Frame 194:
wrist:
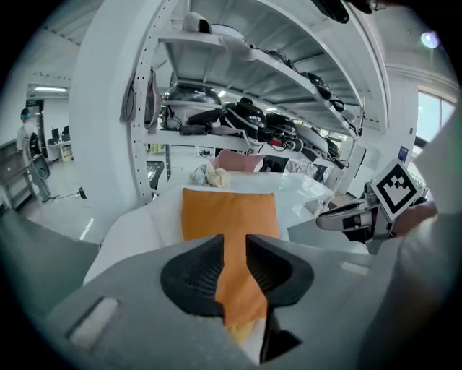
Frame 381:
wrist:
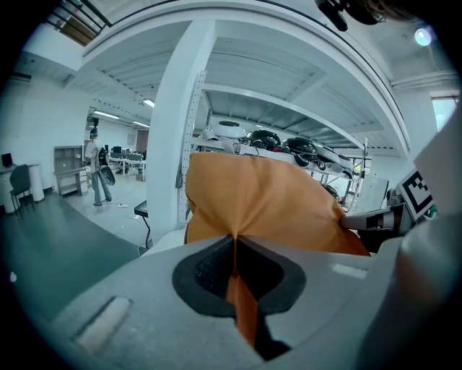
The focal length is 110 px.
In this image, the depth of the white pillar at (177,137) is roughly 64.7 cm.
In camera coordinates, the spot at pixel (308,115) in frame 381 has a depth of 70.7 cm.
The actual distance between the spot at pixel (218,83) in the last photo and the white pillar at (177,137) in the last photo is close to 199.3 cm.
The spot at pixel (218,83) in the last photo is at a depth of 173.2 cm.
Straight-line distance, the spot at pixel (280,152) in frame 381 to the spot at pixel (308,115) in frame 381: 39.9 cm.
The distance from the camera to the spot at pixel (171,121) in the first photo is 40.0 cm.
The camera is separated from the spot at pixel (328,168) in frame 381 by 79.9 cm.
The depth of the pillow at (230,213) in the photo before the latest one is 35.5 cm.
